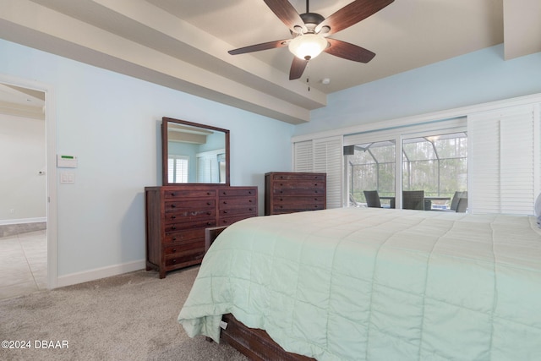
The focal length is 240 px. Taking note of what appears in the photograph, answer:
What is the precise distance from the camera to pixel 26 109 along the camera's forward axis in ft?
17.7

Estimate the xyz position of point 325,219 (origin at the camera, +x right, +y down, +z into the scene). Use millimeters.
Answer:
(389, 273, 1687)

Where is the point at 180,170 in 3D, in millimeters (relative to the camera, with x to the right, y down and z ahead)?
(-1212, -137, 3230)

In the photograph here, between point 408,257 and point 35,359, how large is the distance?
6.95 ft

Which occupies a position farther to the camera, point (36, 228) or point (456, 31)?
point (36, 228)

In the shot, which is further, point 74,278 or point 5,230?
point 5,230

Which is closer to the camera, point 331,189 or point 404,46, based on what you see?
point 404,46

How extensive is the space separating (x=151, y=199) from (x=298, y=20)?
2.43 meters

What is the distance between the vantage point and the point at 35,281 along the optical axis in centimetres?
258

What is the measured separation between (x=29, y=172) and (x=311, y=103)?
6579 mm

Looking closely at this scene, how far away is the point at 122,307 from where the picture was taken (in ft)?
6.59

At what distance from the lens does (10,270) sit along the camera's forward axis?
2.91 meters

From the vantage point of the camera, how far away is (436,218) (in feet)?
5.81

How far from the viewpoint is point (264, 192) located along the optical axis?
14.6 feet

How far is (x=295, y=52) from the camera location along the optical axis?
6.81ft

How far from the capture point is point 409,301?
0.84 m

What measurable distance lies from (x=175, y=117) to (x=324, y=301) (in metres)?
3.06

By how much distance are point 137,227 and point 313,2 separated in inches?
122

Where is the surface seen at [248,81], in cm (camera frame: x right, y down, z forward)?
(-31, -142, 345)

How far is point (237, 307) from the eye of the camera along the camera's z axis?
131 centimetres

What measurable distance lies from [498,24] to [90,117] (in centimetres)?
448

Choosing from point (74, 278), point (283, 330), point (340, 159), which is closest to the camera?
point (283, 330)

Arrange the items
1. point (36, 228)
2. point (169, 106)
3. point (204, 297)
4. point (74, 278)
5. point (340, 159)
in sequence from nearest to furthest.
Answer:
point (204, 297) < point (74, 278) < point (169, 106) < point (340, 159) < point (36, 228)
